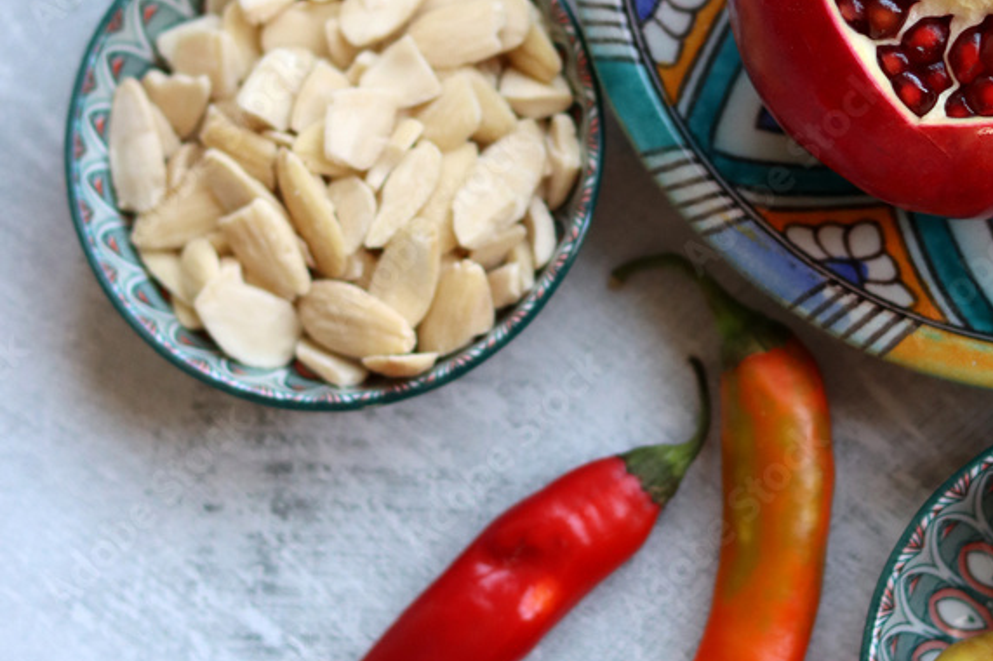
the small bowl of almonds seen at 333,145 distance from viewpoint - 41 centimetres
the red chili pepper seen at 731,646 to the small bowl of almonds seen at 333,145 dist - 12 centimetres
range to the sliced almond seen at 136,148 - 42 centimetres
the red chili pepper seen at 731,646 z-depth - 42 centimetres
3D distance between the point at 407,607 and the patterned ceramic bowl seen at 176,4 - 12 centimetres
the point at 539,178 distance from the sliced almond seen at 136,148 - 8 centimetres
